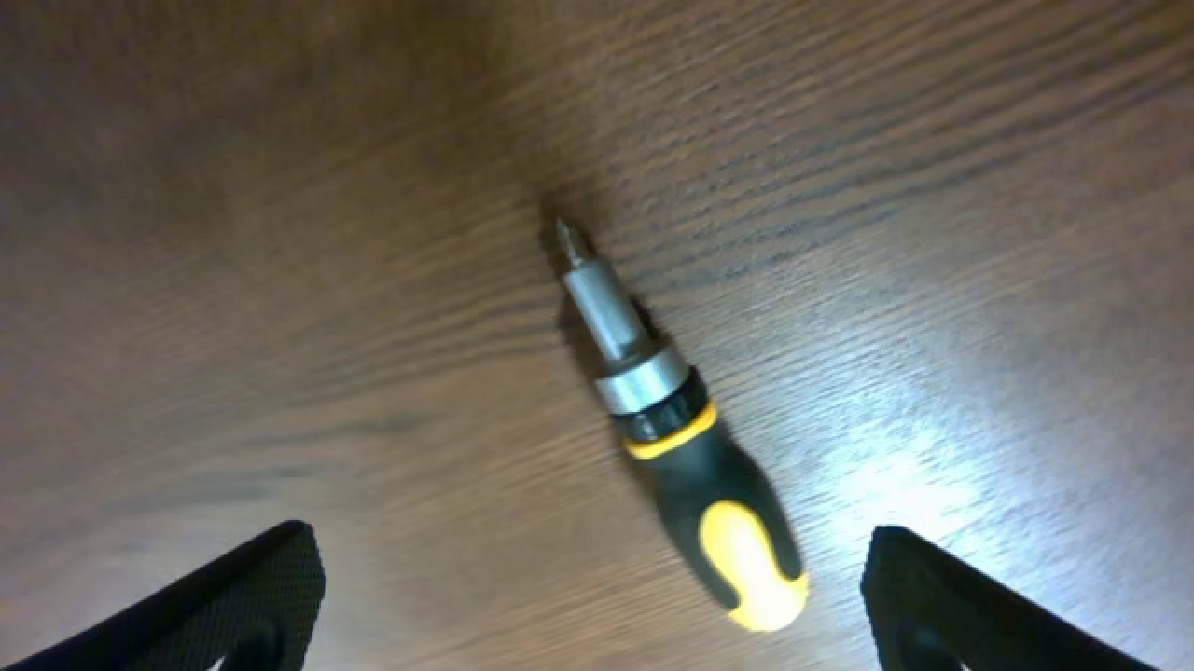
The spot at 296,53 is 0.00m above the work surface.
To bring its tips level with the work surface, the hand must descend 0.07m.
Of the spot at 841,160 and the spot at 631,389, the spot at 841,160 is lower.
